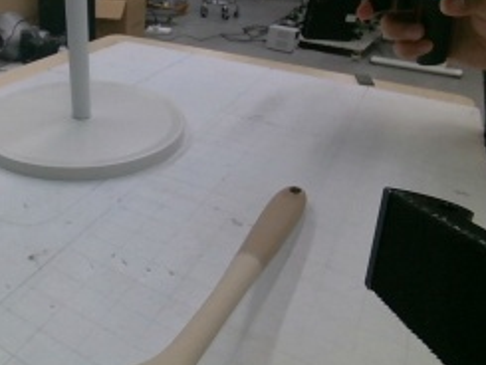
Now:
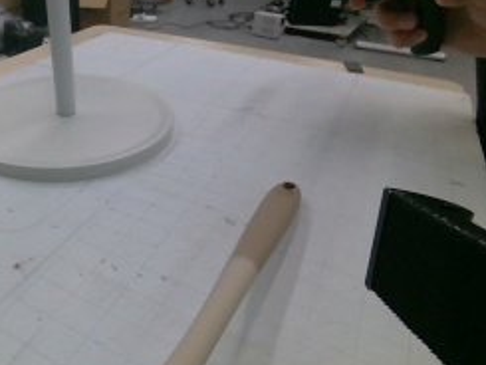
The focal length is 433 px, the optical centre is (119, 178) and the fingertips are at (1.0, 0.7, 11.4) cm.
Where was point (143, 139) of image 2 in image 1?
[155, 143]
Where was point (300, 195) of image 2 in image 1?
[306, 199]
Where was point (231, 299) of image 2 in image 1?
[235, 293]
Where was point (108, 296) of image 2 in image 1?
[117, 288]
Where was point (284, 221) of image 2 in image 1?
[289, 223]
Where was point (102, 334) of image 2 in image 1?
[111, 321]
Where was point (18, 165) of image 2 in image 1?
[35, 164]
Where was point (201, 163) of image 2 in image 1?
[210, 167]
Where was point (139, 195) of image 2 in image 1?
[150, 195]
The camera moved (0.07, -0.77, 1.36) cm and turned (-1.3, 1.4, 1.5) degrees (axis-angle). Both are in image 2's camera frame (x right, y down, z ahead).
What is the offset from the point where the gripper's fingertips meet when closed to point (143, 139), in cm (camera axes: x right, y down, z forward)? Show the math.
Match in image 1: (155, 143)
Lens distortion: small
Corrected for the turn = (155, 143) rotated by (1.3, -1.4, -1.5) degrees = (143, 132)
Disparity in y = 132 - 139 = -7 px, too small to triangulate
Depth ≈ 37.9 cm
Right of the camera = (x - centre x) * depth / focal length = (143 - 119) * 37.9 / 433 = 2.1 cm
Down from the camera = (y - centre y) * depth / focal length = (139 - 178) * 37.9 / 433 = -3.4 cm
From the fingertips = (right, down, depth) - fingertips = (2.1, -3.4, 37.9) - (1.0, 0.7, 11.4) = (1.1, -4.1, 26.5) cm
If I closed now, would that point be between the fingertips? no
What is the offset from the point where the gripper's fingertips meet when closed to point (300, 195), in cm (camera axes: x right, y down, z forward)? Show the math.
Match in image 1: (306, 199)
Lens distortion: small
Corrected for the turn = (306, 199) rotated by (1.3, -1.4, -1.5) degrees = (294, 184)
Disparity in y = 184 - 195 = -11 px
Pixels from centre = 184 - 178 = 6 px
Depth = (focal length * move down - pixels from centre * move ahead) / disparity = (433 * (-0.77) - 6 * 1.36) / (-11) = (-333.41 - 8.16) / (-11) = -341.57 / (-11) = 31.1 cm
Right of the camera = (x - centre x) * depth / focal length = (300 - 119) * 31.1 / 433 = 13.0 cm
Down from the camera = (y - centre y) * depth / focal length = (195 - 178) * 31.1 / 433 = 1.2 cm
From the fingertips = (right, down, depth) - fingertips = (13.0, 1.2, 31.1) - (1.0, 0.7, 11.4) = (12.0, 0.5, 19.7) cm
If I closed now, would that point be between the fingertips? no
